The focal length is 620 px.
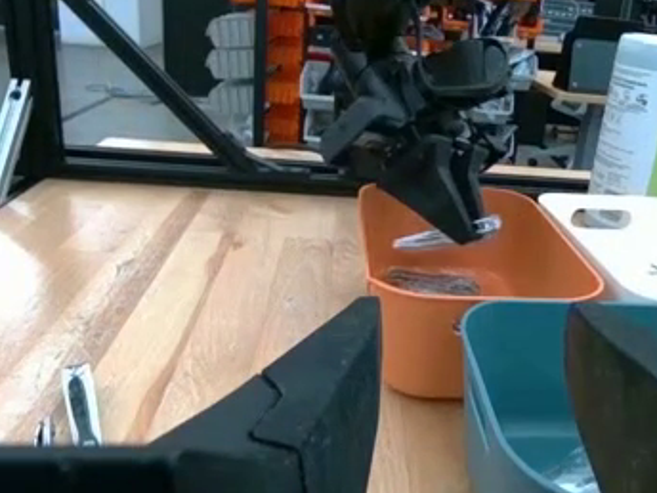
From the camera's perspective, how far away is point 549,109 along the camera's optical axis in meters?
2.44

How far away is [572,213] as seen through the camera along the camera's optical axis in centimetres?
51.4

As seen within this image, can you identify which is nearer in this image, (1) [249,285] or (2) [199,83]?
(1) [249,285]

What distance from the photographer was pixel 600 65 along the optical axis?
2.07m

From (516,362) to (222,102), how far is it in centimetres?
264.8

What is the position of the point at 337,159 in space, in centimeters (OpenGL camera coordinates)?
(0.7, 6.0, -42.4)

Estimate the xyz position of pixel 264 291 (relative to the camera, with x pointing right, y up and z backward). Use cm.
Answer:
(-4.9, -3.5, -50.9)

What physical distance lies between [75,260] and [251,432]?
1.707ft

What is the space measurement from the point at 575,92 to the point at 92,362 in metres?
2.07

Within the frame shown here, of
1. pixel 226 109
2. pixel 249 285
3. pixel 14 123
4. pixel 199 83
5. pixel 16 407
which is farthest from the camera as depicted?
pixel 199 83

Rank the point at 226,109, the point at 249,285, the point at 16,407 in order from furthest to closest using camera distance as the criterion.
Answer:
1. the point at 226,109
2. the point at 249,285
3. the point at 16,407

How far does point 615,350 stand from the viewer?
80mm

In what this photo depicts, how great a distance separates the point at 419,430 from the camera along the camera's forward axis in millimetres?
358

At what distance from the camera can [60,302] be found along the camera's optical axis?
480mm

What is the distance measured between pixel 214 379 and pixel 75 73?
4990mm

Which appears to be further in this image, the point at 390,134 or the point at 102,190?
the point at 102,190

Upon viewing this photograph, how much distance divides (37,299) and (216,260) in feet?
0.46

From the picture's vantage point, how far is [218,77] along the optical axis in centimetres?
278.2

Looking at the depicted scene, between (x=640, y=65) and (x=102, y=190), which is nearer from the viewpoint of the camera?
(x=640, y=65)

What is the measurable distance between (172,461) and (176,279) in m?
0.50

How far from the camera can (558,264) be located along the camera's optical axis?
0.44m

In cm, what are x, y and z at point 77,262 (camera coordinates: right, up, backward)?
(-20.5, -1.2, -54.3)

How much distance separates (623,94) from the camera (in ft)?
1.95
